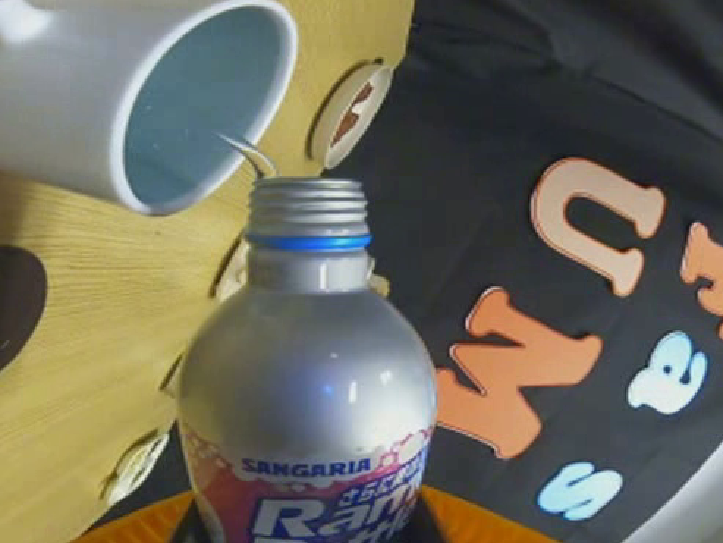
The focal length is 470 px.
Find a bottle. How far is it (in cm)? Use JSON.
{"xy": [304, 380], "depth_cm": 9.6}
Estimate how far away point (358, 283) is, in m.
0.11
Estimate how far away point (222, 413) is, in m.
0.10
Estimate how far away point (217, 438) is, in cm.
10.4
